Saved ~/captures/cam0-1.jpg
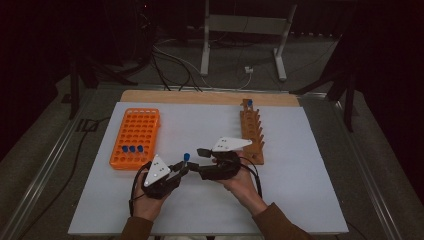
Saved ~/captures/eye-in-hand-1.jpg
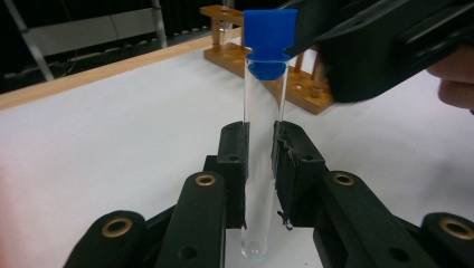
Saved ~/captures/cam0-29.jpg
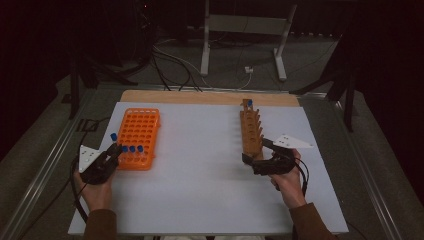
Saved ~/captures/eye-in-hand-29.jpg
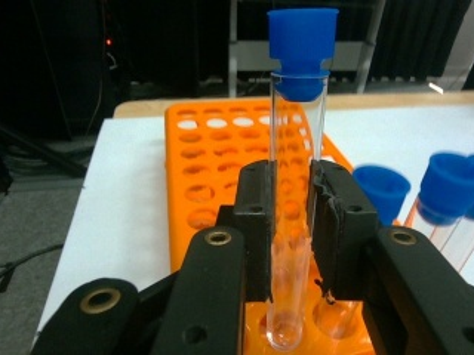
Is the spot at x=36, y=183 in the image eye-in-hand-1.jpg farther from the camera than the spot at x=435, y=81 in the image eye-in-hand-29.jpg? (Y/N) N.
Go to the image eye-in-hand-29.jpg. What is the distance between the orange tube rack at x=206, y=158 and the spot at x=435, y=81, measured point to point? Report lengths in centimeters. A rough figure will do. 276 cm.
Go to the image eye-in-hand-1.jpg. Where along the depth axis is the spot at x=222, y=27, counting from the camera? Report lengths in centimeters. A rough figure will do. 40 cm.
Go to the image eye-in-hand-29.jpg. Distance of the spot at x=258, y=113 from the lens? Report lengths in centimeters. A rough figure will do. 29 cm.
